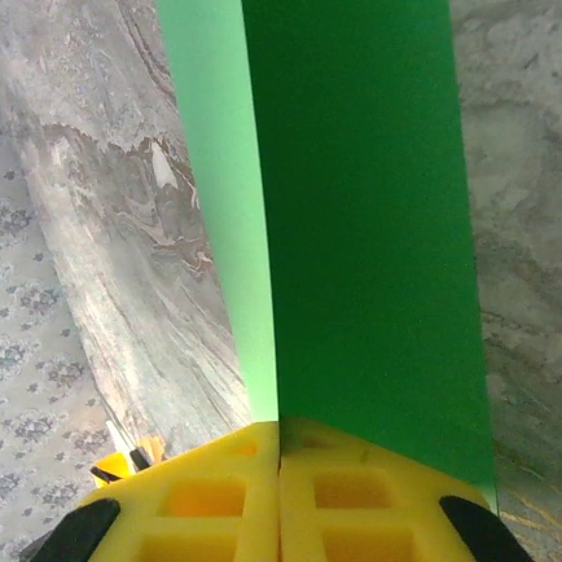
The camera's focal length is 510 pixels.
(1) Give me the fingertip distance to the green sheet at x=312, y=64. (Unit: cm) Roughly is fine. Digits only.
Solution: 7
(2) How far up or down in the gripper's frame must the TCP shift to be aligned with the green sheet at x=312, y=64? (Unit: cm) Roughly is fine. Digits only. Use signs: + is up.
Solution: 6
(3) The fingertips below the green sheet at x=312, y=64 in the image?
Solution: yes
